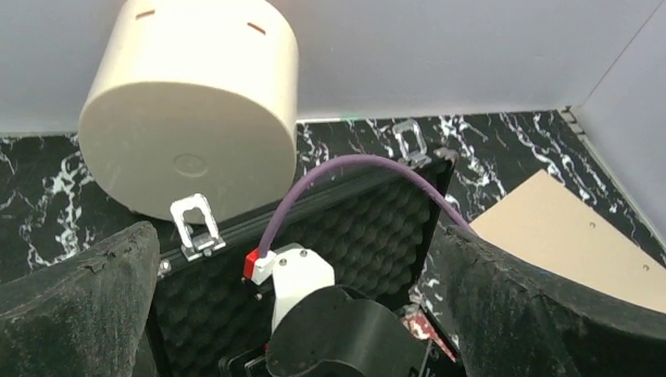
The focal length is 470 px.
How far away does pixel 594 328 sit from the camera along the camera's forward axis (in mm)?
73

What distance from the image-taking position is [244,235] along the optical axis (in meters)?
0.333

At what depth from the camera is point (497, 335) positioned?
10.8cm

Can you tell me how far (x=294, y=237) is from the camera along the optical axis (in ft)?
1.249

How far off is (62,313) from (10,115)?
67.8 cm

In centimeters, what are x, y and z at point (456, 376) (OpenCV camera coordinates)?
(6.6, 10.1, 25.7)

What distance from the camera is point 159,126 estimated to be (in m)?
0.449

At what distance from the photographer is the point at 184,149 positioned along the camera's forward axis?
476 mm

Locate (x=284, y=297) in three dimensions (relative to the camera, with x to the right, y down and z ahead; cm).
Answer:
(-3.3, 7.2, 31.3)

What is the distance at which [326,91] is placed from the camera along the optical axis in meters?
0.748

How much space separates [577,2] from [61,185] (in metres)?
0.797

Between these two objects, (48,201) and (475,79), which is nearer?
(48,201)

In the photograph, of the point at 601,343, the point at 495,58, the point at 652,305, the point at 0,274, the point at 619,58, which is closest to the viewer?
the point at 601,343

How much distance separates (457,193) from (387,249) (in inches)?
10.87

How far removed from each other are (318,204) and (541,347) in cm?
27.9

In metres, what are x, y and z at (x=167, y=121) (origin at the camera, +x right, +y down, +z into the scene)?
(-0.160, -0.065, 0.444)

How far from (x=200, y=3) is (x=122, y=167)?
193 mm

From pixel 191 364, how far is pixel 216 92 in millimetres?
241

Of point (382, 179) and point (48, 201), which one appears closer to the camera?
point (382, 179)

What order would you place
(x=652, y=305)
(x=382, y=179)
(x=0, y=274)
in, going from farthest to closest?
(x=652, y=305) → (x=0, y=274) → (x=382, y=179)

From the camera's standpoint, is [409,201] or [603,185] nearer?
[409,201]

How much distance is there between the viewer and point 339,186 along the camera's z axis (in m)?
0.380

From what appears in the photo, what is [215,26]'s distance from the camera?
0.460 meters
